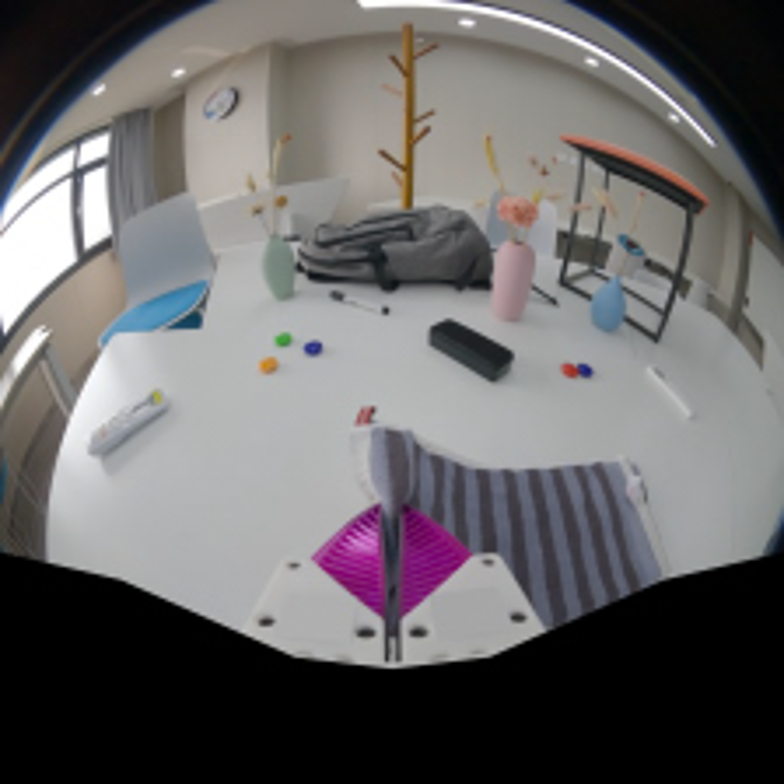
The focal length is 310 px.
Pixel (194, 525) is 0 cm above the table.
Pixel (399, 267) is 5 cm above the table.
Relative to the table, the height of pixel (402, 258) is 7 cm.
